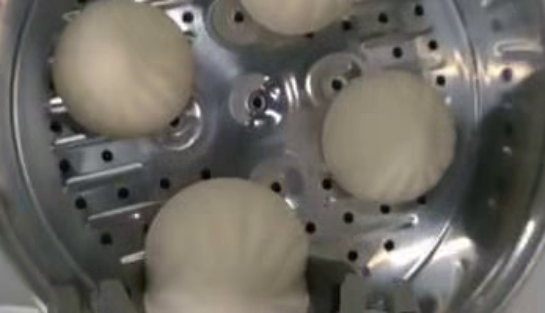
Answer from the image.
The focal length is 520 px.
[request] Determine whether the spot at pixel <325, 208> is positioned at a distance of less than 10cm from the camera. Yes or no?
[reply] no
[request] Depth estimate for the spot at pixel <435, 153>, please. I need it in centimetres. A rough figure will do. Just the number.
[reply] 28
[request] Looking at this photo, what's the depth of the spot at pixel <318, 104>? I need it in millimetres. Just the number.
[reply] 312
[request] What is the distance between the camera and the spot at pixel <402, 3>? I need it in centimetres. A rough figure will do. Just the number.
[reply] 32
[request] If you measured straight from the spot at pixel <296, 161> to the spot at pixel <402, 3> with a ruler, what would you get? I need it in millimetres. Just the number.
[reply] 113
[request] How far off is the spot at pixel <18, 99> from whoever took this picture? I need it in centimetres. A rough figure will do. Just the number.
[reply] 26
